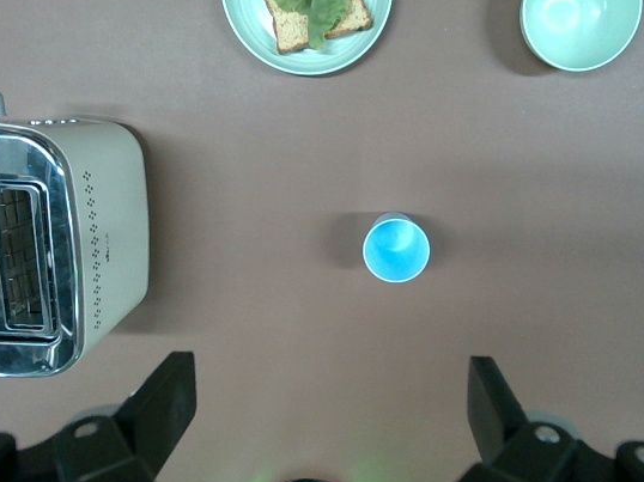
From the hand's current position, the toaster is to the left.
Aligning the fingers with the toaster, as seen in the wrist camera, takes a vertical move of 1.9 inches up.
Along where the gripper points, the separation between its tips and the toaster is 10.4 inches.
